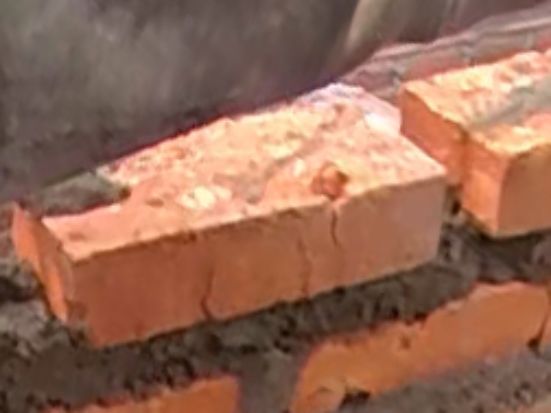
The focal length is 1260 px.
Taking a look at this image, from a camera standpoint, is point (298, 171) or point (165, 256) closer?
point (165, 256)

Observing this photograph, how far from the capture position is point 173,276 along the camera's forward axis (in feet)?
1.581

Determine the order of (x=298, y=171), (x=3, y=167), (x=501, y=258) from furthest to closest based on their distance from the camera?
(x=501, y=258)
(x=298, y=171)
(x=3, y=167)

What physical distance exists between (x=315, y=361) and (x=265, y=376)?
0.024 meters

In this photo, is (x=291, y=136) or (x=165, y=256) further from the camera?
(x=291, y=136)

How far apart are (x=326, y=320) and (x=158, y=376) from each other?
78 mm

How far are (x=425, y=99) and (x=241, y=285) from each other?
0.544 ft

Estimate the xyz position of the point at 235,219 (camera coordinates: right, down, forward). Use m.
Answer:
(-0.016, 0.005, 0.490)

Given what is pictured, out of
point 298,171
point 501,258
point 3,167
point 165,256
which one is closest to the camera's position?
point 3,167

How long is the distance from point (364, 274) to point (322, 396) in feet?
0.202

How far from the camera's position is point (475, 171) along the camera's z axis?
1.863 ft

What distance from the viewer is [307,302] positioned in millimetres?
524

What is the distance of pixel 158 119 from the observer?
355 millimetres

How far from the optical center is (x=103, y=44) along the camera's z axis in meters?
0.331

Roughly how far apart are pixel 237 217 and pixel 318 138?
8.8 cm

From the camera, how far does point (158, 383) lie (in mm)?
508

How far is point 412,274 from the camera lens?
552 millimetres

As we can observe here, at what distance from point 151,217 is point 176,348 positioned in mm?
56

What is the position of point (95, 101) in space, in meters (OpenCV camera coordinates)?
(-0.049, -0.028, 0.337)

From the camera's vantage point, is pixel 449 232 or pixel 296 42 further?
pixel 449 232

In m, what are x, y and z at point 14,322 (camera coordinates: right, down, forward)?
(-0.099, 0.044, 0.475)

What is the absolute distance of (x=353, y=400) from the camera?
56.5 cm

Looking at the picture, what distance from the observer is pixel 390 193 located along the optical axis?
0.531m
